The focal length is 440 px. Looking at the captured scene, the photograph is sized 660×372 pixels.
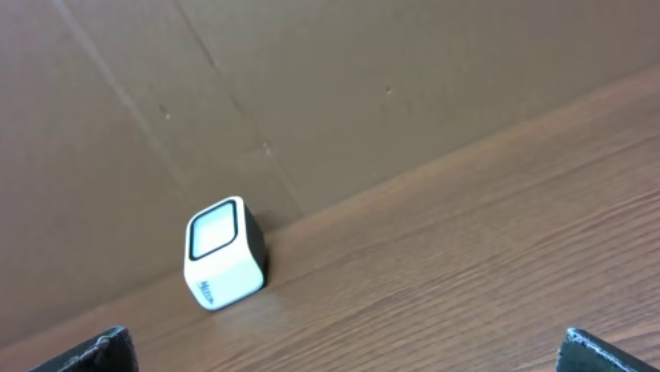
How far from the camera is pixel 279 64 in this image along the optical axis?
0.59m

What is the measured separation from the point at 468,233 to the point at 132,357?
0.39 m

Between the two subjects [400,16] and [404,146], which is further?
[404,146]

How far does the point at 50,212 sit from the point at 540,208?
72.7cm

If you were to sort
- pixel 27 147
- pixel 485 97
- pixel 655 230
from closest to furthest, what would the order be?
pixel 655 230
pixel 485 97
pixel 27 147

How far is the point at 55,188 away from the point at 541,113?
2.449 feet

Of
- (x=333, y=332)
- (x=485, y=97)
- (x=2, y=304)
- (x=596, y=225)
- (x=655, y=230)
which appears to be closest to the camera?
(x=655, y=230)

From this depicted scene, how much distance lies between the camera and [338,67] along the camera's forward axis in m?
0.59

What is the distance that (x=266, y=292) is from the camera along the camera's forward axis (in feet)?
1.75

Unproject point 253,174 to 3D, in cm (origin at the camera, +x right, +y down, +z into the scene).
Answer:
(-11.6, -1.7, 66.5)

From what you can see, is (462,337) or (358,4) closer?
(462,337)

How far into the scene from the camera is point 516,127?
1.949 ft

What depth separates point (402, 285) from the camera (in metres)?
0.42

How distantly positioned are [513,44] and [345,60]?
0.22 meters

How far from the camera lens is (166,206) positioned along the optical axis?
0.70 metres

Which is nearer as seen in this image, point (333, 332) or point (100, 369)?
point (100, 369)

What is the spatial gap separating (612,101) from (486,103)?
153 millimetres

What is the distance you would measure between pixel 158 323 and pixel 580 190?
1.802ft

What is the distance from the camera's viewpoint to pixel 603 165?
1.411 ft

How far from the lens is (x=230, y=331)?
49.6 centimetres

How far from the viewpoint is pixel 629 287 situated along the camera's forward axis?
0.30 metres

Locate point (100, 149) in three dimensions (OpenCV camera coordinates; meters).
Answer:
(-0.345, -0.055, 0.665)

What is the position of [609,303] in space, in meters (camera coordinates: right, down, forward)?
(0.196, 0.082, 0.293)
